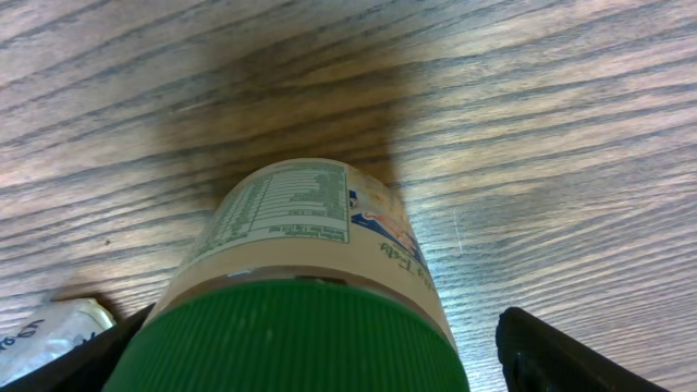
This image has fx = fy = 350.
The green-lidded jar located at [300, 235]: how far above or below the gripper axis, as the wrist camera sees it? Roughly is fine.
4 centimetres up relative to the gripper axis.
